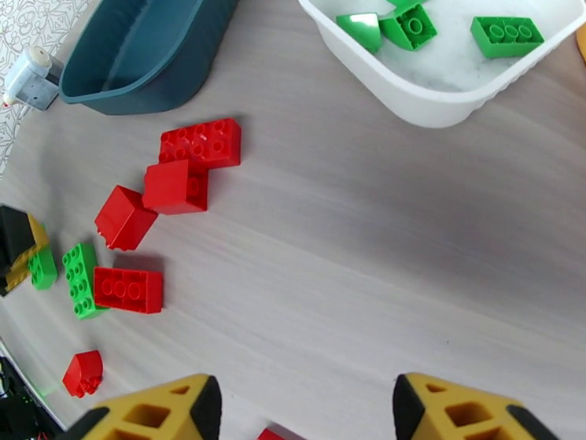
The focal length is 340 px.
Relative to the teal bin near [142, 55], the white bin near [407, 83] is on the right in the image.
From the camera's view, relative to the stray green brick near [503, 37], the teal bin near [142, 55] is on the left.
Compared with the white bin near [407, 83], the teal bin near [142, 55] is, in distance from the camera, farther.
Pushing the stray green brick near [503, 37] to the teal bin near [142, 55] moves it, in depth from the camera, farther
